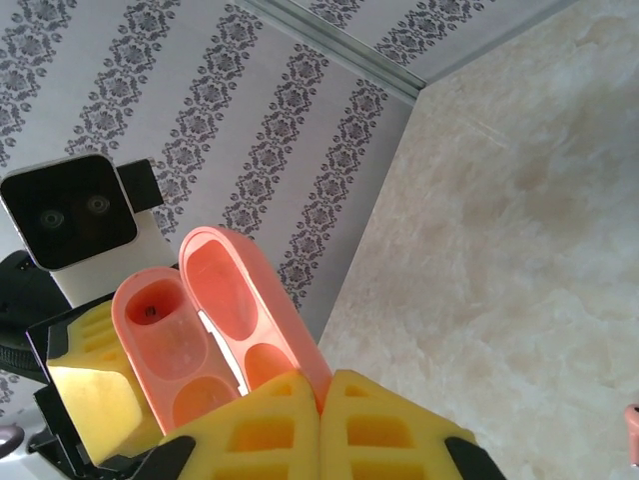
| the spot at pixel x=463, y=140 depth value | 51 cm |
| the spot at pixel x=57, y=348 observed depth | 12 cm |
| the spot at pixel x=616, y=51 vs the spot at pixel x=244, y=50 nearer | the spot at pixel x=616, y=51 |
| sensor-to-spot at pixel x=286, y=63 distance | 72 cm |
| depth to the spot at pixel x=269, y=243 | 74 cm |
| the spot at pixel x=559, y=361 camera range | 28 cm |
